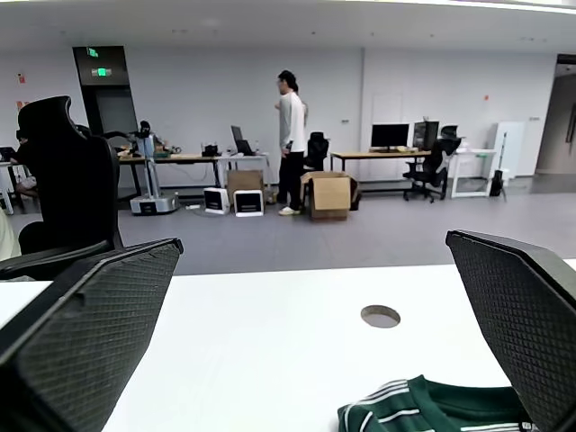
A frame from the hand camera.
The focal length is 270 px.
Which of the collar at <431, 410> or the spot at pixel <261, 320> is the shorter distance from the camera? the collar at <431, 410>
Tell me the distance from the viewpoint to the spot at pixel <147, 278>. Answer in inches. about 3.1 inches
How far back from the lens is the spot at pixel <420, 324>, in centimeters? about 34.4 centimeters
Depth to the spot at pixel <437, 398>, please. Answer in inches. about 9.4 inches
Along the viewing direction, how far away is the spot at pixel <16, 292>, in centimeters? about 46.0 centimeters
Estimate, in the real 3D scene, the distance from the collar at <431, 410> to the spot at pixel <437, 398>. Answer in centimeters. about 1.4 centimeters
